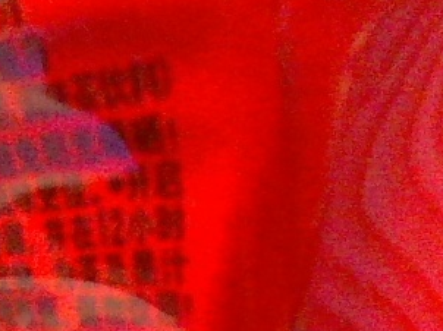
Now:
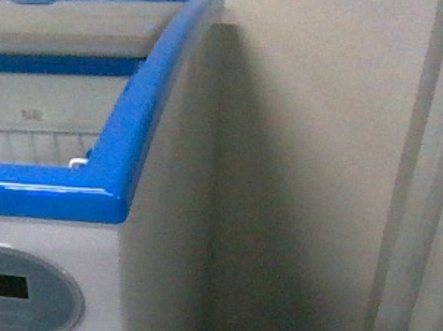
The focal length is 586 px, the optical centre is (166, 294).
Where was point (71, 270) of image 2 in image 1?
out of view
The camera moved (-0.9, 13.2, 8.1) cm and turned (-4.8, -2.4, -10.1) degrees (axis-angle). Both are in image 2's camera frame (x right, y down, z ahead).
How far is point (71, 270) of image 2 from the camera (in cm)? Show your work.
Match in image 1: out of view, so can't triangulate
Depth ≈ 39.6 cm
